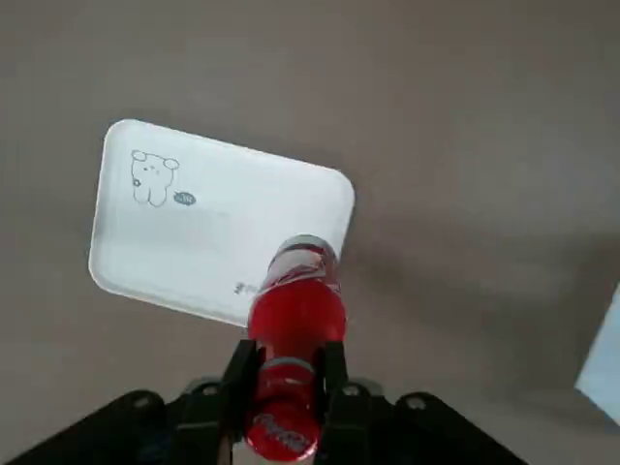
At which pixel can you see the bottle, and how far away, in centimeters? x=295, y=308, 16.6 cm
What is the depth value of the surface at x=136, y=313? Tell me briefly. 49.8 cm.
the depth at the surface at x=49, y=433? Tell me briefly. About 54.1 cm.
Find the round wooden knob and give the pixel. The camera can't see the round wooden knob from here.
